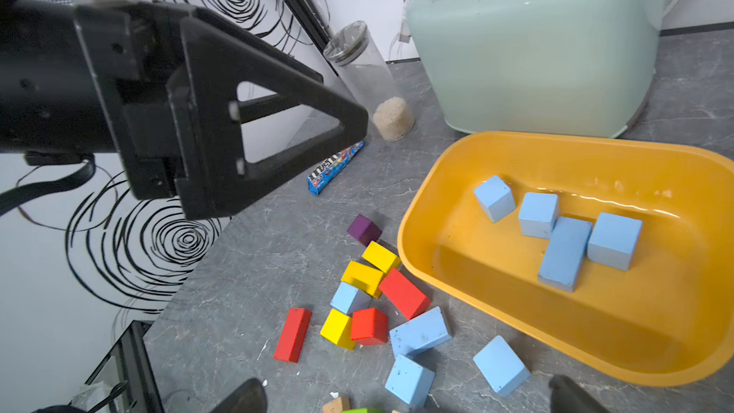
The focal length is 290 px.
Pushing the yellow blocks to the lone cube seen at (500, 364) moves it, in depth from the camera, closer
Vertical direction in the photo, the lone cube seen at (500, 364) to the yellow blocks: up.
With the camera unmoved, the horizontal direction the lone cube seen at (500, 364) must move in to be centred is left.
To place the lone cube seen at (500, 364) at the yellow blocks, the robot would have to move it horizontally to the left in the image.
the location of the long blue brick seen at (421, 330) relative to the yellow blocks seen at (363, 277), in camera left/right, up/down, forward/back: 68 mm right, 38 mm down and 71 mm back
